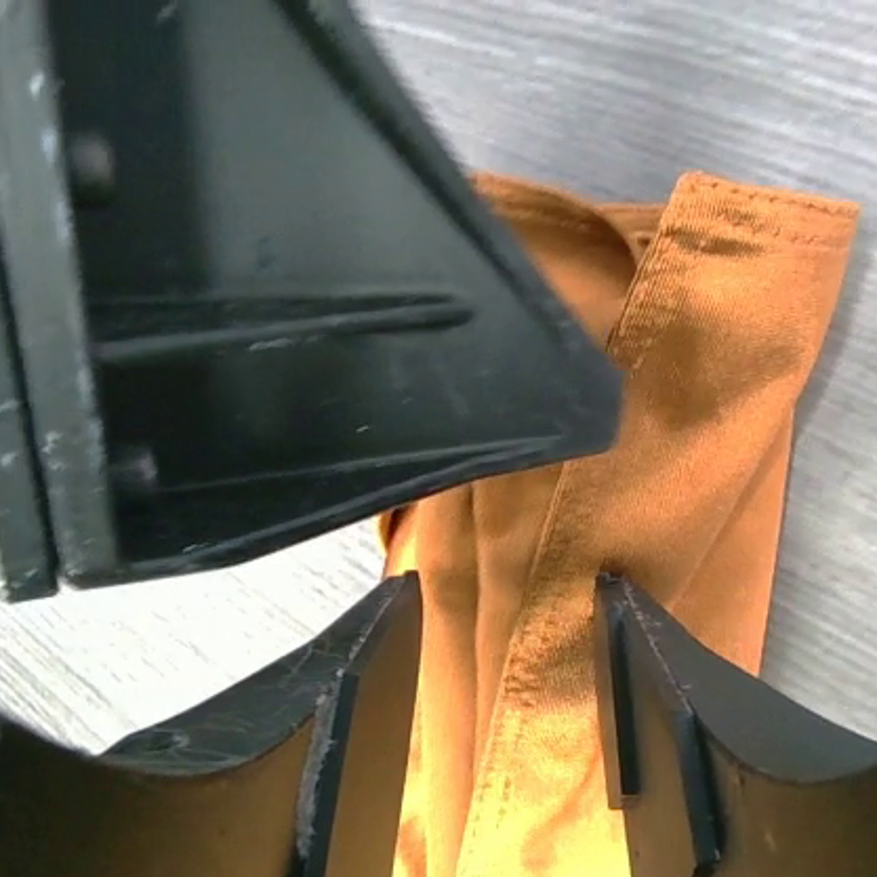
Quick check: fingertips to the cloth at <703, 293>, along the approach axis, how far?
46 mm
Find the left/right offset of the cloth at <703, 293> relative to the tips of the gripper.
right by 36 mm
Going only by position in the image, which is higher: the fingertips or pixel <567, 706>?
the fingertips
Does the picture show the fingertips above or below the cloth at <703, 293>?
below
